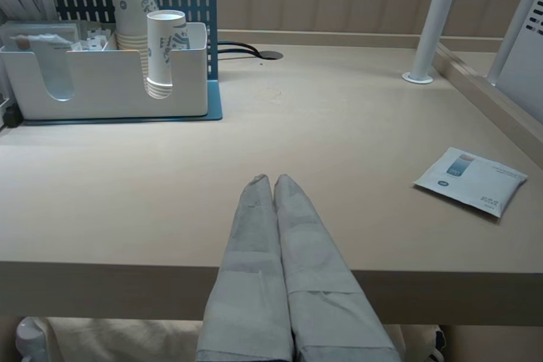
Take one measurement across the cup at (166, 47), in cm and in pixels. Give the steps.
Physical size ≈ 5.8 cm
Edges: (148, 47), (189, 47)
Size in the image = 189 - 148 = 41 px
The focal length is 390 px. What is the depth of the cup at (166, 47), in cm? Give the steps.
Distance from the camera = focal length × physical size / size in the image = 390 × 5.8 / 41 = 55.2 cm
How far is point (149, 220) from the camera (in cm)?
42.5
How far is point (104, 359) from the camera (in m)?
0.707
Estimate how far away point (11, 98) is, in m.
0.583
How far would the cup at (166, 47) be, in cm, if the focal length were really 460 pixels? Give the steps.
Distance from the camera = focal length × physical size / size in the image = 460 × 5.8 / 41 = 65.1 cm
